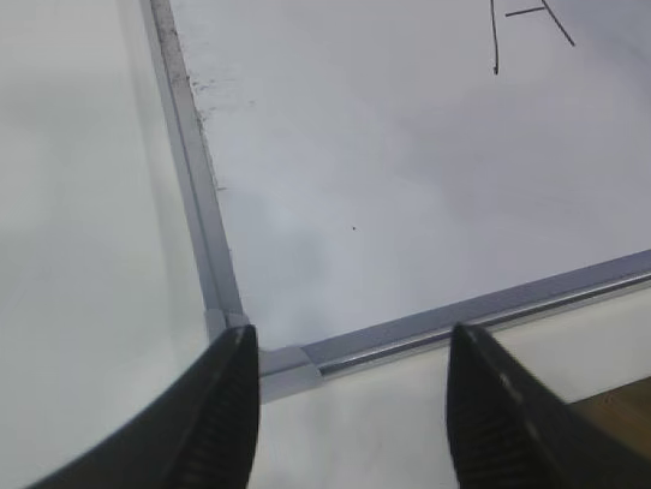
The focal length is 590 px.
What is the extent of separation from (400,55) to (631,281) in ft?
0.61

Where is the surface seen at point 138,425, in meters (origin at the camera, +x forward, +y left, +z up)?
(0.083, 0.025, -0.024)

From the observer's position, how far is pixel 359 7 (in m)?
0.38

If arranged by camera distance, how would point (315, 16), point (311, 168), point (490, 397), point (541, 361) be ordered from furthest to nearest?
point (315, 16) → point (311, 168) → point (541, 361) → point (490, 397)

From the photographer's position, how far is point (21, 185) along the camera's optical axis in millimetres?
324

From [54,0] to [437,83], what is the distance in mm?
246

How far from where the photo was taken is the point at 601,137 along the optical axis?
13.69 inches

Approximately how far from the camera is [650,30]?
0.38 meters

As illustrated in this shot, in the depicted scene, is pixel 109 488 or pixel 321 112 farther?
pixel 321 112

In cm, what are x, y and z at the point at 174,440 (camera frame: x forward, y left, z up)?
(7.9, 1.9, -2.5)

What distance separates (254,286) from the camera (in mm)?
305

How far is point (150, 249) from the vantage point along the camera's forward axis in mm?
313

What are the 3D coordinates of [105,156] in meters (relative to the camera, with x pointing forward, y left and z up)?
(0.332, 0.123, 0.049)

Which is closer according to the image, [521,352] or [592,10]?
[521,352]

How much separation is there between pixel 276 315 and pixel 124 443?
0.725ft

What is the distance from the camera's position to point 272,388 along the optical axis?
284 millimetres

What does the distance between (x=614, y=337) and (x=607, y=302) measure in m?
0.02

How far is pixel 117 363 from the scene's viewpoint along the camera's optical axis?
290mm

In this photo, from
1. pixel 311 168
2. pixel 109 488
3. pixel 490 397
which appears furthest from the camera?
pixel 311 168

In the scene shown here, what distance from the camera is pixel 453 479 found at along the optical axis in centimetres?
27.7

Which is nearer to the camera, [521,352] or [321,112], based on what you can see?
[521,352]

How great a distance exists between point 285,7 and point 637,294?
270 millimetres

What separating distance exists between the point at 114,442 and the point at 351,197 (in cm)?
25.5
